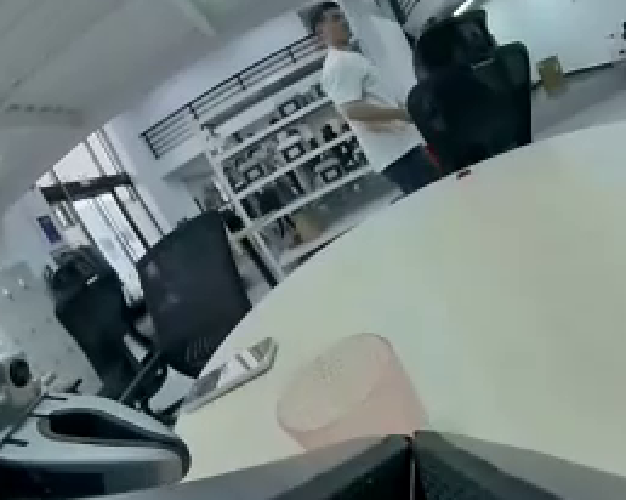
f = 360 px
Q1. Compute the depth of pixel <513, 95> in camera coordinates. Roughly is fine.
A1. About 42 inches.

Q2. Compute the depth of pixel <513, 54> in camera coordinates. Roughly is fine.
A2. About 40 inches.

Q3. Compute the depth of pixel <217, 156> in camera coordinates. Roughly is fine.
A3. About 160 inches.

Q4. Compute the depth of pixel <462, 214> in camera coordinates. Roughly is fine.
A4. About 25 inches.

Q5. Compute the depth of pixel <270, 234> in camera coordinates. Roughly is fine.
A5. About 182 inches.

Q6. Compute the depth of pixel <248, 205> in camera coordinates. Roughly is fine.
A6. About 170 inches.

